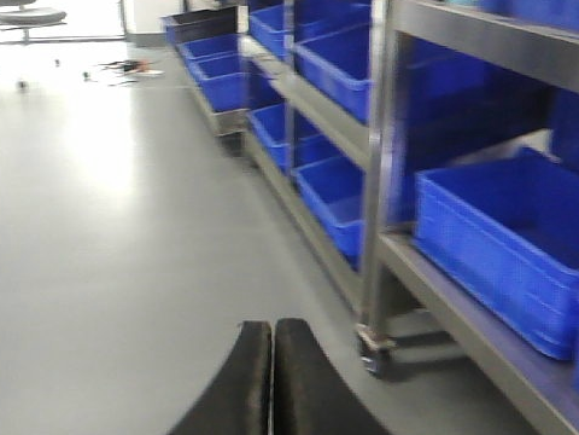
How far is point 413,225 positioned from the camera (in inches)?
53.07

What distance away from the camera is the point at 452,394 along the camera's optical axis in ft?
4.70

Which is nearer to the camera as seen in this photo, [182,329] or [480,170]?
[480,170]

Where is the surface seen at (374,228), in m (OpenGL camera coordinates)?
(0.193, -0.027, -1.363)

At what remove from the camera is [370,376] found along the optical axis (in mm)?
1484

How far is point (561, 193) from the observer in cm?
126.2

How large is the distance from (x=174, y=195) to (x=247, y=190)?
30.5cm

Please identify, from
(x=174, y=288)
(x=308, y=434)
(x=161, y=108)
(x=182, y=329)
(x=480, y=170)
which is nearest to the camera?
(x=308, y=434)

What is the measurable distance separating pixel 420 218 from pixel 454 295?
0.669 feet

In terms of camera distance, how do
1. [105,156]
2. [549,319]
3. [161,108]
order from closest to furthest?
[549,319], [105,156], [161,108]

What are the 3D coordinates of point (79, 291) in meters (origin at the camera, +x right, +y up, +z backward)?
(-0.639, -0.226, -1.794)

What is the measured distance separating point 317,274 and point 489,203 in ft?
2.35

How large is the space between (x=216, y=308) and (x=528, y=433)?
0.86 metres

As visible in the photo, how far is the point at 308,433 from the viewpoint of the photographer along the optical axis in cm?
7.8

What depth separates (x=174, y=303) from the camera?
68.78 inches

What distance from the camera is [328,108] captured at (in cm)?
159.0

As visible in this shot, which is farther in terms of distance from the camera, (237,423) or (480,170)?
(480,170)

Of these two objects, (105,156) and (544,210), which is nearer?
(544,210)

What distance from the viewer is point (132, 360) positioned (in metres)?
1.51

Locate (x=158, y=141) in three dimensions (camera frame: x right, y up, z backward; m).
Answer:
(-0.668, 0.384, -3.016)

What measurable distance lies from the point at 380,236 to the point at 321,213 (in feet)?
1.40

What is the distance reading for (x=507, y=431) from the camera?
4.363ft

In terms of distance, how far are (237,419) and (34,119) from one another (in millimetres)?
3618
